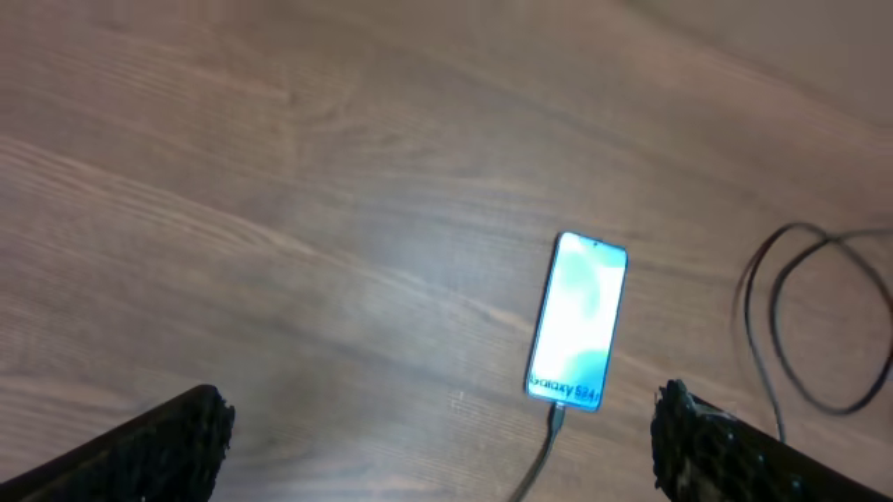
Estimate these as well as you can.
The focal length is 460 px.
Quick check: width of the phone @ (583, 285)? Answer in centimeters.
7.5
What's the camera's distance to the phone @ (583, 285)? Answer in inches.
17.1
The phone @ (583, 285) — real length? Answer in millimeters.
158
